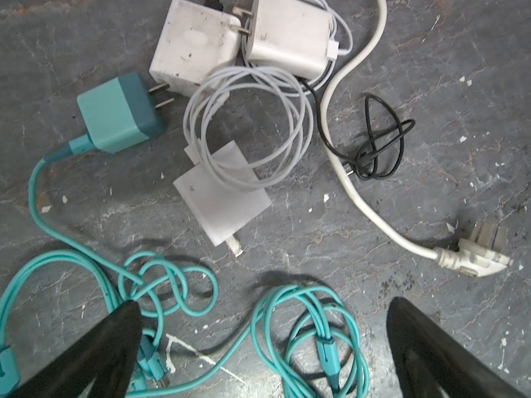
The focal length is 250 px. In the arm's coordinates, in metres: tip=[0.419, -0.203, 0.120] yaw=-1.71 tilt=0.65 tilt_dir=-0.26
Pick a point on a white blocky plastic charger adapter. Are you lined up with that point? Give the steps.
White blocky plastic charger adapter: at (199, 40)
Where the gripper would land if lowered straight down: (253, 266)
Offset right in the picture: about -0.043 m
Offset up in the picture: about 0.156 m
Picture right, in the arm's axes = (cos(yaw), sin(yaw)) = (cos(-1.71), sin(-1.71)) = (-0.139, -0.990)
Picture up, in the arm's axes = (-sin(yaw), cos(yaw)) = (0.990, -0.139)
Move = offset right * picture right + offset up * picture up = -0.043 * (-0.139, -0.990) + 0.156 * (0.990, -0.139) = (0.160, 0.021) m
Target = tip + move = (0.419, -0.203) + (0.160, 0.021) = (0.579, -0.182) m
Length of the move = sqrt(0.160^2 + 0.021^2) = 0.161 m
Lined up (within 0.02 m)? 0.161 >= 0.02, so no
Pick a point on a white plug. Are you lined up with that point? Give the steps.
White plug: at (480, 259)
Where the gripper would land if lowered straight down: (253, 266)
Offset right in the picture: about 0.170 m
Offset up in the picture: about 0.007 m
Picture right, in the arm's axes = (cos(yaw), sin(yaw)) = (cos(-1.71), sin(-1.71)) = (-0.139, -0.990)
Picture up, in the arm's axes = (-sin(yaw), cos(yaw)) = (0.990, -0.139)
Move = offset right * picture right + offset up * picture up = 0.170 * (-0.139, -0.990) + 0.007 * (0.990, -0.139) = (-0.017, -0.169) m
Target = tip + move = (0.419, -0.203) + (-0.017, -0.169) = (0.402, -0.372) m
Length of the move = sqrt((-0.017)^2 + (-0.169)^2) = 0.170 m
Lined up (within 0.02 m)? 0.170 >= 0.02, so no
